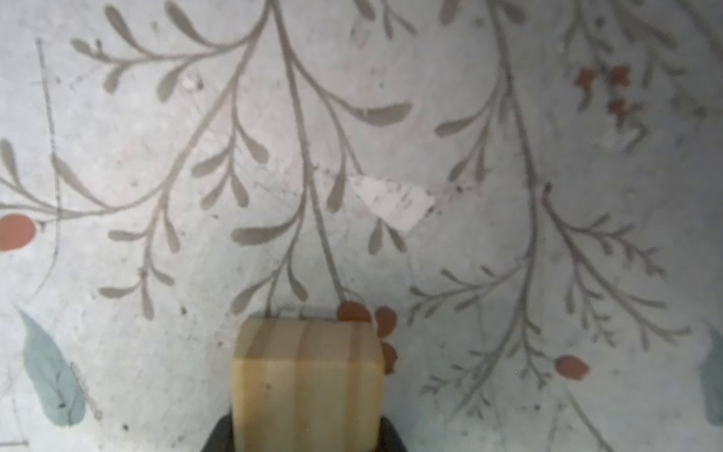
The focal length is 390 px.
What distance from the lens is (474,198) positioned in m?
0.083

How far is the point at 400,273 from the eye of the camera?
0.087 meters

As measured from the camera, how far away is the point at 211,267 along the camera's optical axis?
8.1 cm

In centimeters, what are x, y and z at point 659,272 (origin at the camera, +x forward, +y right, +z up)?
(9.3, 6.2, -0.9)

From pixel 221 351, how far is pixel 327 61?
6.3 cm

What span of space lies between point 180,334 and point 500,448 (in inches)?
3.22

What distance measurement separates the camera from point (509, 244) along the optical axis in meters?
0.087

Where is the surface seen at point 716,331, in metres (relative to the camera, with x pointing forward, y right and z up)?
(0.100, 0.077, -0.022)

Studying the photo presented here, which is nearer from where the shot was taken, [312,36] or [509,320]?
[312,36]

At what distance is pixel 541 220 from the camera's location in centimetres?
8.7

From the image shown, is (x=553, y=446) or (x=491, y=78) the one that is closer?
(x=491, y=78)

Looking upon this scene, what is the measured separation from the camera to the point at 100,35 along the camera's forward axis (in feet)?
0.214

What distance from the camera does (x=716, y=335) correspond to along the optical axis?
3.94 inches

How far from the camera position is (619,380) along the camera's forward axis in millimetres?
101

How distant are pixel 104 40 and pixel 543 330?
0.106 meters

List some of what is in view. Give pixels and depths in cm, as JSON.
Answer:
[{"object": "pale wood brick", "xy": [307, 377], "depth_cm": 7.3}, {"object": "floral mat", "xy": [9, 116], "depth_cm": 6.7}]

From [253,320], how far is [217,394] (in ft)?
0.073
